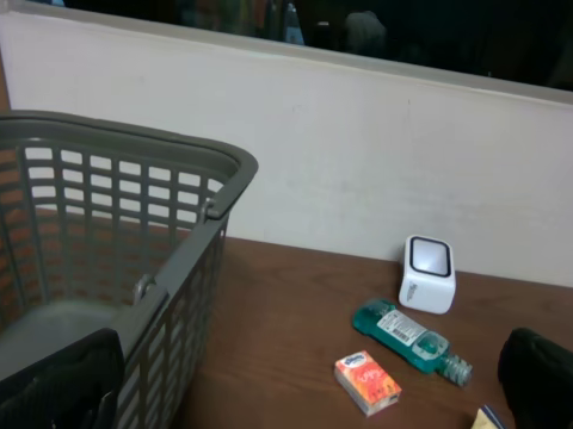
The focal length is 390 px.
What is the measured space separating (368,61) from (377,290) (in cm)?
40.2

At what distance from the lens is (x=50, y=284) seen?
513 millimetres

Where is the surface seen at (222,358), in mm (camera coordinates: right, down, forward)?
(-83, 189, 511)

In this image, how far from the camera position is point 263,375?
0.494m

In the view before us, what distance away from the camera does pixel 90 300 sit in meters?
0.530

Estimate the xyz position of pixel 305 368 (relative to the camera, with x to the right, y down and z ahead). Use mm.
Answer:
(25, 205, 513)

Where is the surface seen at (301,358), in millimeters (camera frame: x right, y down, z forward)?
(21, 197, 529)

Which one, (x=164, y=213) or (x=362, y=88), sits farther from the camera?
(x=362, y=88)

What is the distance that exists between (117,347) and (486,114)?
0.701m

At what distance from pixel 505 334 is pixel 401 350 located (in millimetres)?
219

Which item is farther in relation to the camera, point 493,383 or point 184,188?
point 493,383

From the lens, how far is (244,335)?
1.812ft

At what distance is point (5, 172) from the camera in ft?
1.413

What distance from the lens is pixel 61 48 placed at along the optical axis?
26.28 inches

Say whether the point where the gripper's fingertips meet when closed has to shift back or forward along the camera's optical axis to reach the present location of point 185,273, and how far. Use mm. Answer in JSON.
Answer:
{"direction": "forward", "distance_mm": 138}

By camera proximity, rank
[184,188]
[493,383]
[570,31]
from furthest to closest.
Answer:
[570,31], [493,383], [184,188]

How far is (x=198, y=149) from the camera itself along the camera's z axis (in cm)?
41.2

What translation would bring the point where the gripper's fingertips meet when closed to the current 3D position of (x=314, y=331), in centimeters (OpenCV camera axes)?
(3.9, 14.1, 48.1)

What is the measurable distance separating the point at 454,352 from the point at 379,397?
0.612 ft

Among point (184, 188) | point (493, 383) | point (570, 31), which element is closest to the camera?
point (184, 188)

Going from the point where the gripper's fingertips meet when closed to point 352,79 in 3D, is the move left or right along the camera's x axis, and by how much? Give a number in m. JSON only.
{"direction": "right", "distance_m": 0.108}

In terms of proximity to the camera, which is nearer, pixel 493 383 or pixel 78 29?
pixel 493 383

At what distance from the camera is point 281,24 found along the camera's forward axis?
66.7 cm

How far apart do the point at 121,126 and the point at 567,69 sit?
2.429 feet

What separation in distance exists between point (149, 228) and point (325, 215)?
14.46 inches

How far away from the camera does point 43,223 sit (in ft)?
1.551

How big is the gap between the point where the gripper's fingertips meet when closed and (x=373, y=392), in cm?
41.9
